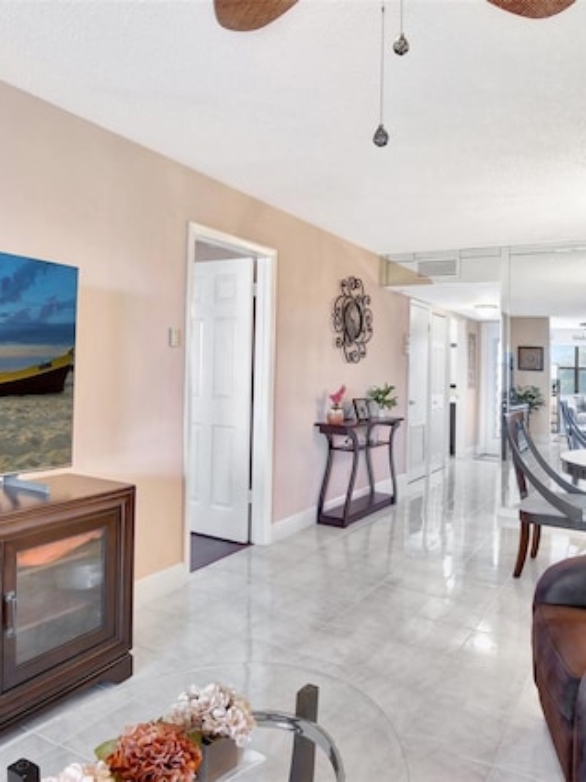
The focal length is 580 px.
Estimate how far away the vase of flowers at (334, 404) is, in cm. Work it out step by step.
Opposite edges: (341, 384), (339, 423)
True size: about 32.8 cm
Apparent size = sqrt((341 - 339)^2 + (423 - 384)^2) = 39 px
Distance = focal length * true size / apparent size = 580 * 32.8 / 39 = 487.8 cm
